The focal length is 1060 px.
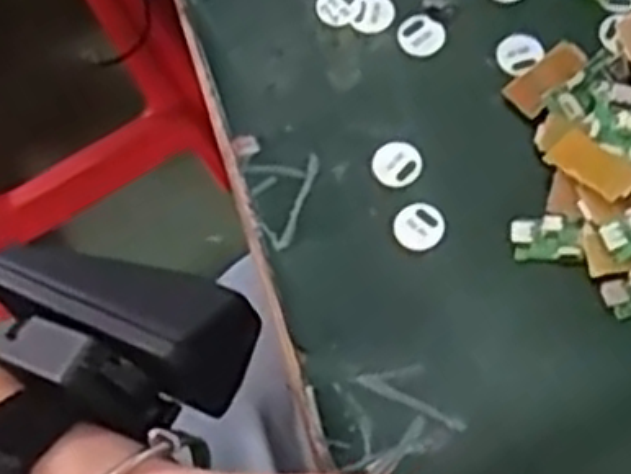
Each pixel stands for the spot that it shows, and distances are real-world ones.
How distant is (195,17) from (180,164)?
2.451 feet

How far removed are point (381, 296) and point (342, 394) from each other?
0.125 feet

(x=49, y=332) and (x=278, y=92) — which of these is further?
(x=278, y=92)

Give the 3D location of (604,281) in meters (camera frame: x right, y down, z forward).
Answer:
(0.093, 0.014, 0.337)

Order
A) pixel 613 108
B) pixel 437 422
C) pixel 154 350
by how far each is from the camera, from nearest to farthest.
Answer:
pixel 154 350, pixel 437 422, pixel 613 108

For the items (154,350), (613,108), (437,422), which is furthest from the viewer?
(613,108)

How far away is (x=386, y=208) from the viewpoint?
0.363m

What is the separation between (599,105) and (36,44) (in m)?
0.728

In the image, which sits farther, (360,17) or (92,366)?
(360,17)

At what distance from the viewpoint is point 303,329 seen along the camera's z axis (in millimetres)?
349

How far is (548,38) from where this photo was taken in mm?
385

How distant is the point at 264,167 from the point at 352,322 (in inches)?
2.55

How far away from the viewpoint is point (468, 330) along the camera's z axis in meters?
0.339

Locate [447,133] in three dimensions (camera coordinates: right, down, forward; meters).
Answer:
(0.046, -0.036, 0.374)

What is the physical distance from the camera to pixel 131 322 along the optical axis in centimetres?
26.1

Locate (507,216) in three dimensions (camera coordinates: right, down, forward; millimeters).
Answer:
(64, -7, 352)

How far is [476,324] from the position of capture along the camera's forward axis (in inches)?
13.36

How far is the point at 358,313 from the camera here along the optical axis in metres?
0.349

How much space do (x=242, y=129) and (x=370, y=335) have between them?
8.9 centimetres

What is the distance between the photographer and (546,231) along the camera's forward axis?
0.348m

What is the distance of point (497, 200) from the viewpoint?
0.356 m

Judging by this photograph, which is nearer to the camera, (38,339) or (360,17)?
(38,339)

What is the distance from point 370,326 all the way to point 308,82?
0.096 m
